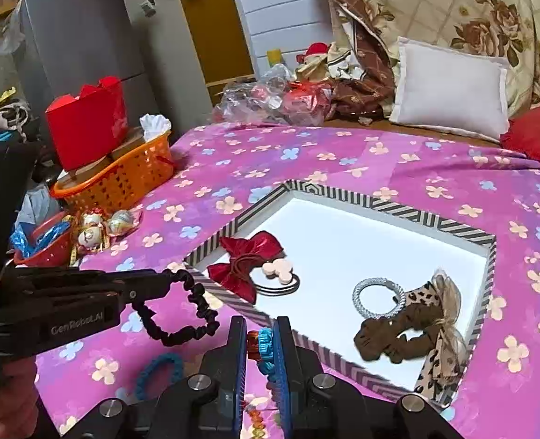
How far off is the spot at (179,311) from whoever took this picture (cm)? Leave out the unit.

32.4

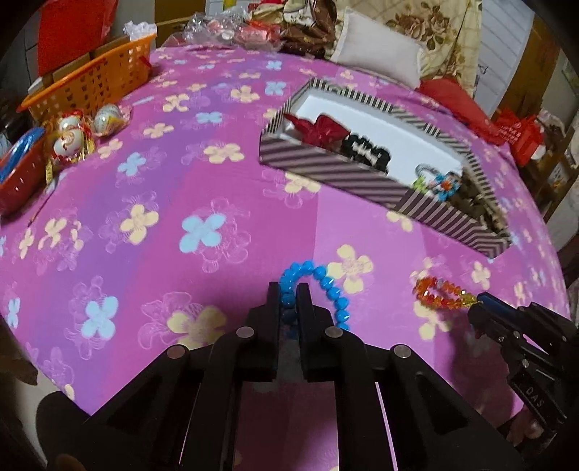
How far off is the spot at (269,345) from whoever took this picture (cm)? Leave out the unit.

7.4

